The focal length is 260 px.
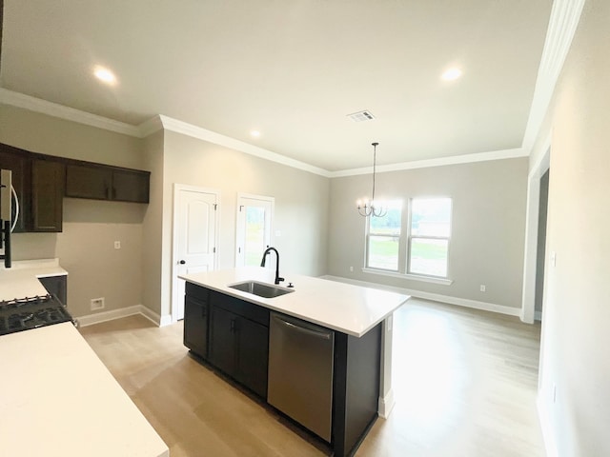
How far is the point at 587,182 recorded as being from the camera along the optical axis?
1359 millimetres

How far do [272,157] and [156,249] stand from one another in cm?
273

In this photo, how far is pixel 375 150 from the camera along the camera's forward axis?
4.87m

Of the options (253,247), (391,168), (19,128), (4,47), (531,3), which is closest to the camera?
(531,3)

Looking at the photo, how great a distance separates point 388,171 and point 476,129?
2.29 m

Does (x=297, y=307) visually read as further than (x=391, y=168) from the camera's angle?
No

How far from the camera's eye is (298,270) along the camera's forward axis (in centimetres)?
614

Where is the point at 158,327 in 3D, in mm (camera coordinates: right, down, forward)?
(-2043, 1378, 3576)

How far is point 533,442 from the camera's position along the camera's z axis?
185 centimetres

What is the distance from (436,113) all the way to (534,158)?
183cm

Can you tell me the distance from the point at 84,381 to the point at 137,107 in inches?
133

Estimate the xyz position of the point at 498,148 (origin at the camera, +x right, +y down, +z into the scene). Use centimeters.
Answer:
(334, -139, 443)

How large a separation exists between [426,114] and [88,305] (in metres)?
5.23

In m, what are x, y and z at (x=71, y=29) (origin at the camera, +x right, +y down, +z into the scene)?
(-1.79, -1.53, 1.96)

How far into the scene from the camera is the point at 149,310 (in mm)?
3848

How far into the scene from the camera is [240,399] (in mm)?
2201

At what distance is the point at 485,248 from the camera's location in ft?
15.5

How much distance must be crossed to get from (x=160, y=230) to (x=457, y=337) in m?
4.43

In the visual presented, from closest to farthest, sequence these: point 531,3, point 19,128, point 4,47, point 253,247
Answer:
point 531,3
point 4,47
point 19,128
point 253,247

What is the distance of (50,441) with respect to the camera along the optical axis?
68cm

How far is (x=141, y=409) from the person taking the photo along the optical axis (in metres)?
2.04

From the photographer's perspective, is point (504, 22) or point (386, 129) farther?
point (386, 129)

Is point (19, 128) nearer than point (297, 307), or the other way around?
point (297, 307)
